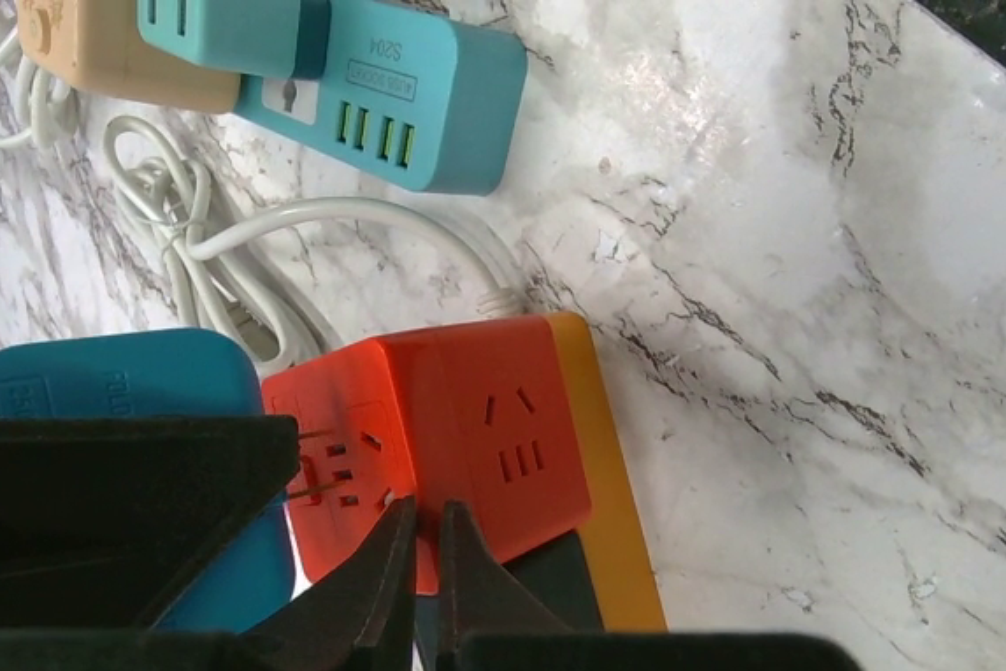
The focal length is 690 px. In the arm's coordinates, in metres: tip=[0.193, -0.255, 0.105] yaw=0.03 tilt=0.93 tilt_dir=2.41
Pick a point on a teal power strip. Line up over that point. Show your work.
Teal power strip: at (413, 104)
Where the gripper would land: (522, 481)
Gap right in the image ≈ -0.066 m
Gap up in the image ≈ 0.095 m
Image right, in the arm's axes = (cos(yaw), sin(yaw)) = (cos(0.03), sin(0.03)) = (1.000, 0.030)
Image up, in the arm's axes = (-sin(yaw), cos(yaw)) = (-0.030, 1.000)
Move = gap right · image right + gap up · image up = -0.066 · (1.000, 0.030) + 0.095 · (-0.030, 1.000) = (-0.069, 0.093) m
New position = tip + move = (0.193, -0.255) + (-0.069, 0.093) = (0.124, -0.162) m
Distance to move = √((-0.069)² + 0.093²) = 0.116 m
Lined up to begin with (within 0.02 m)? 0.116 ≥ 0.02, so no
